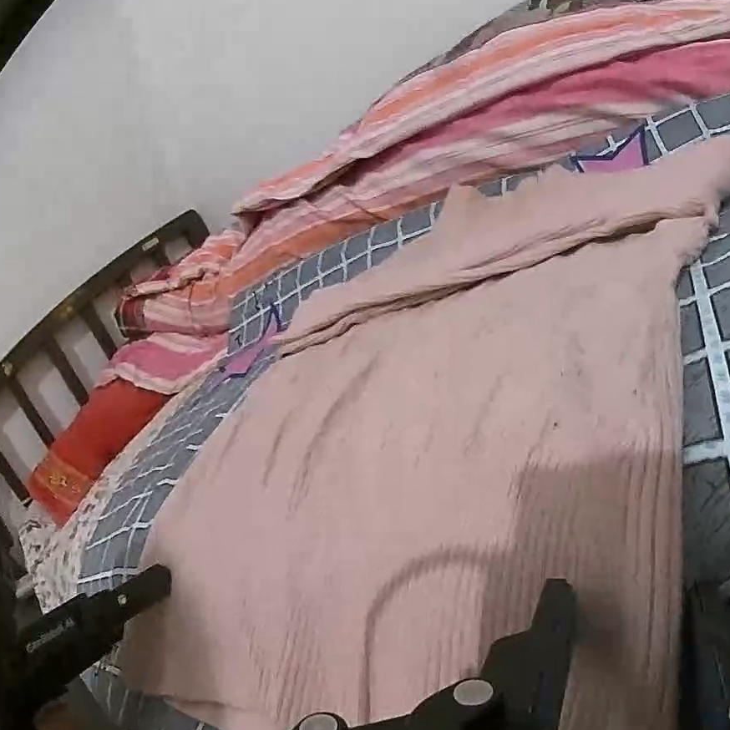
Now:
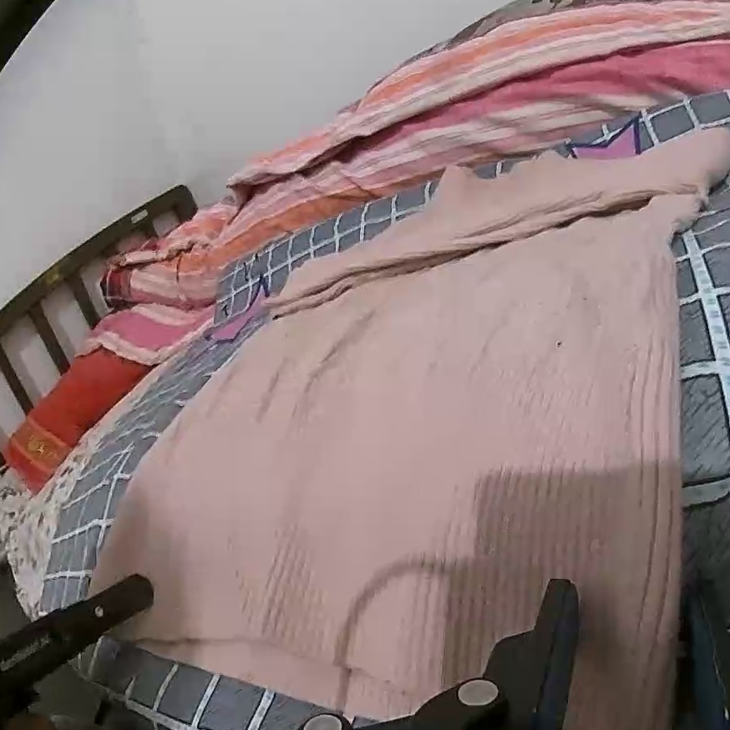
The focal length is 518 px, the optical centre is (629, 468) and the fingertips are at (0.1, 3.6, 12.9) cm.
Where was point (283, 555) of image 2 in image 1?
[295, 622]
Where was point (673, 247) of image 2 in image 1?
[679, 288]
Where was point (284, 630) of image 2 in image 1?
[300, 704]
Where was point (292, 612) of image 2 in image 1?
[307, 686]
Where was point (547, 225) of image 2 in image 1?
[551, 252]
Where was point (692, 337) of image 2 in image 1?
[698, 407]
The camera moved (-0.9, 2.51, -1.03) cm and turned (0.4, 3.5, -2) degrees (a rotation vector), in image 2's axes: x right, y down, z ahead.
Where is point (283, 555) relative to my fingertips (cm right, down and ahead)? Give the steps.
Match in image 1: (295, 622)
Lens distortion: too large to triangulate
Depth ≈ 14.9 cm
Right of the camera ≈ -12.1 cm
Down from the camera ≈ 3.0 cm
From the fingertips = (right, down, depth) - fingertips = (-12.1, 3.0, 14.9) - (0.1, 3.6, 12.9) = (-12.2, -0.6, 2.0) cm
Would the fingertips close on that exact spot? no
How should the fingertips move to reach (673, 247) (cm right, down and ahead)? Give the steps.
Match in image 1: (679, 288)
Lens distortion: too large to triangulate
Depth ≈ 21.1 cm
Right of the camera ≈ 1.9 cm
Down from the camera ≈ -9.6 cm
From the fingertips = (right, down, depth) - fingertips = (1.9, -9.6, 21.1) - (0.1, 3.6, 12.9) = (1.8, -13.2, 8.2) cm
Would the fingertips close on that exact spot? no
